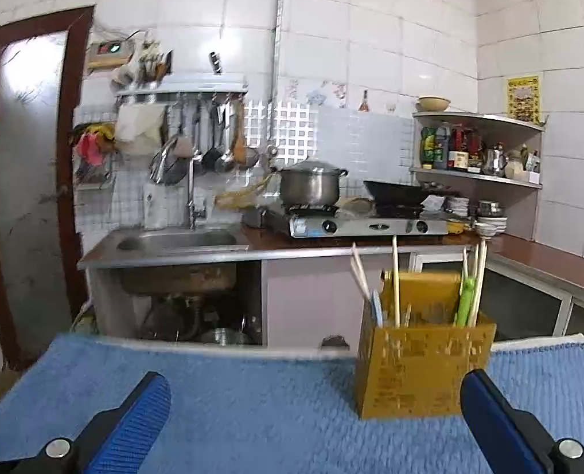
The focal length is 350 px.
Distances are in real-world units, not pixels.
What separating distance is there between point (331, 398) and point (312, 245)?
836mm

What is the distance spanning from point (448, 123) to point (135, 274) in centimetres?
171.2

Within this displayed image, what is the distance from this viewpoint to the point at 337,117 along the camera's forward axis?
1.75m

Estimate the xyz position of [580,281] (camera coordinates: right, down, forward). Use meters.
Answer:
(1.001, 0.126, 0.927)

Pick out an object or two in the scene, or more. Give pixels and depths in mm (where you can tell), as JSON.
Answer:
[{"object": "pot", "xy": [313, 185], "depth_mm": 1363}, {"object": "yellow utensil holder", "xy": [421, 369], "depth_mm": 363}, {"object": "brown door", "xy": [26, 168], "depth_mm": 1372}, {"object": "sink", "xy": [176, 243]}, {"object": "green utensil", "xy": [465, 301], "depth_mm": 407}]

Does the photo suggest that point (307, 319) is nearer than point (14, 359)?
Yes

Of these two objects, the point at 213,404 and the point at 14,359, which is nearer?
the point at 213,404

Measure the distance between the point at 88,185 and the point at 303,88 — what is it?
3.622 ft

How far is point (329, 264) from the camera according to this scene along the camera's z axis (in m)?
1.29

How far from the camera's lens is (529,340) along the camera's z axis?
0.56 meters

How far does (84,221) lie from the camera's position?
1.49 meters

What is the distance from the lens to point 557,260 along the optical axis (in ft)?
4.00

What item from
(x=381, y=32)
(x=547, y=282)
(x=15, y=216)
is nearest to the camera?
(x=547, y=282)

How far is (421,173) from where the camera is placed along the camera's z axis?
6.331ft

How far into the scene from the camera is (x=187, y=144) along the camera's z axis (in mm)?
1367

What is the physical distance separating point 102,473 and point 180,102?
163.4 centimetres

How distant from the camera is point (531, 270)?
1.09 metres

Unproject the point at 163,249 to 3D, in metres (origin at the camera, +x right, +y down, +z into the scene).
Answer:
(-0.472, 0.036, 1.241)
